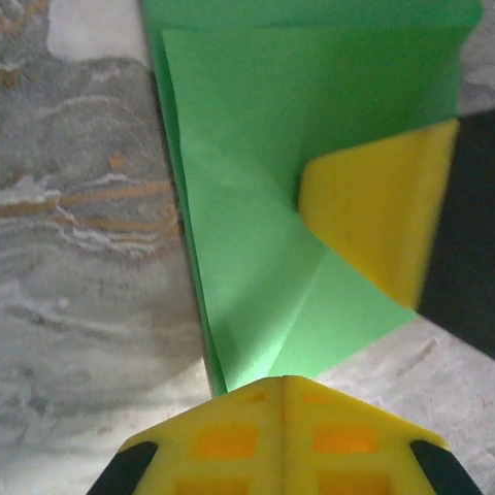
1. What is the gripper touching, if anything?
One yellow finger appears to be pressing against the folded green paper.
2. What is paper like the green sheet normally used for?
Crafts, writing or folding
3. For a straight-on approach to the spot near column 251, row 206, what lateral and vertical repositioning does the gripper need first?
left: 0.7cm, up: 4.0cm
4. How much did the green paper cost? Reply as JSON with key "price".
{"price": "can't tell from the photo"}
